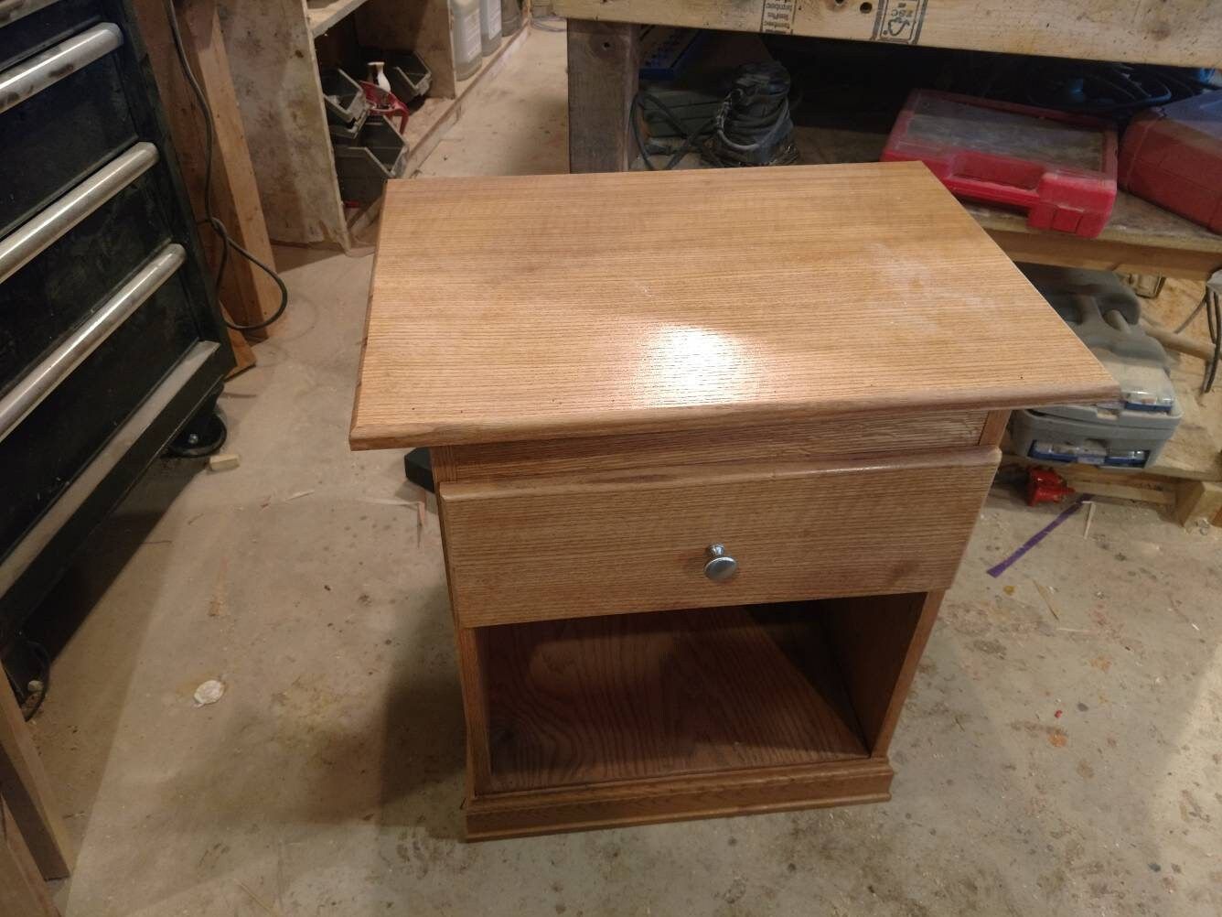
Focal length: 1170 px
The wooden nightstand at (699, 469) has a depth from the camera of 0.933 meters.
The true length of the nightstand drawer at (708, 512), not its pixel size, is 0.437 meters.
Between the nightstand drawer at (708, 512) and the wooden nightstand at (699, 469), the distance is 0.042 meters.
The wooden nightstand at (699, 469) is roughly 0.591 meters across.
